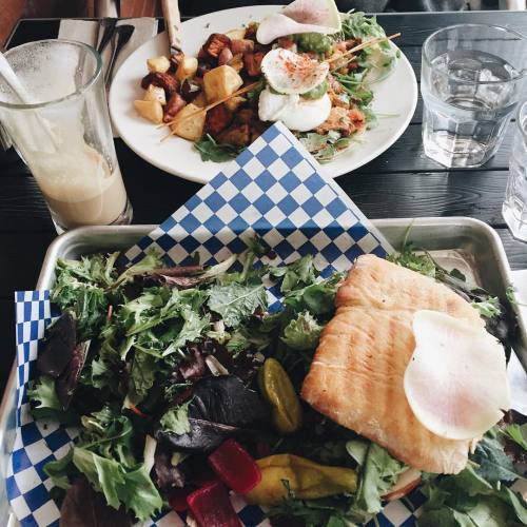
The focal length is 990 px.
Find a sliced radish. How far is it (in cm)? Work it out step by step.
Pixel: (455, 376)
Endpoints: (434, 311), (474, 436)
Size in pixels = √((474 − 434)² + (436 − 311)²) = 131 px
Physical size ≈ 7.9 cm
Distance from the camera = focal length × physical size / size in pixels = 990 × 7.9 / 131 = 59.7 cm
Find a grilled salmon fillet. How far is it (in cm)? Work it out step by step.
Pixel: (382, 360)
Endpoints: (369, 255), (396, 457)
Size in pixels = √((396 − 369)² + (457 − 255)²) = 204 px
Physical size ≈ 12.9 cm
Distance from the camera = focal length × physical size / size in pixels = 990 × 12.9 / 204 = 62.6 cm
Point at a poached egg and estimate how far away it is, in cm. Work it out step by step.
Pixel: (293, 110)
Endpoints: (258, 105), (328, 114)
Size in pixels = √((328 − 258)² + (114 − 105)²) = 71 px
Physical size ≈ 6.0 cm
Distance from the camera = focal length × physical size / size in pixels = 990 × 6.0 / 71 = 83.7 cm
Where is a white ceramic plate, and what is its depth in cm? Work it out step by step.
Pixel: (183, 151)
Endpoints: (110, 98), (413, 111)
Size in pixels = √((413 − 110)² + (111 − 98)²) = 303 px
Physical size ≈ 26.4 cm
Distance from the camera = focal length × physical size / size in pixels = 990 × 26.4 / 303 = 86.3 cm
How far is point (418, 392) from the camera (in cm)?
59.3
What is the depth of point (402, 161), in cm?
86.6
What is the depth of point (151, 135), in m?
0.84
